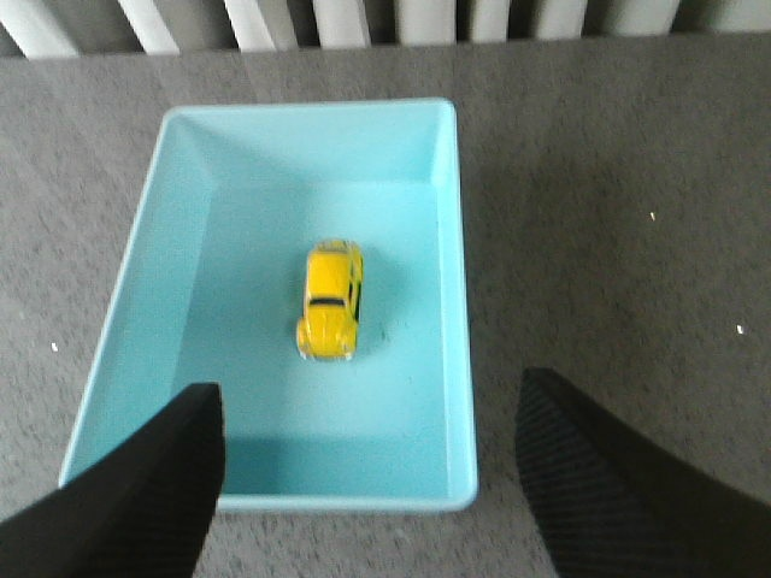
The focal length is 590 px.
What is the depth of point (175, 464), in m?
0.089
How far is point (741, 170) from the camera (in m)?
0.557
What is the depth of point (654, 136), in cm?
58.6
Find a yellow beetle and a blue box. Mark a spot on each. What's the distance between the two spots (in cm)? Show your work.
Yellow beetle: at (328, 328), depth ≈ 45.1 cm
Blue box: at (249, 183), depth ≈ 57.2 cm
Gap across the image ≈ 15.4 cm
Depth gap = 57.2 - 45.1 = 12.1 cm
Distance = sqrt(gap across the image^2 + depth gap^2) = sqrt(15.4^2 + 12.1^2) = 19.6 cm
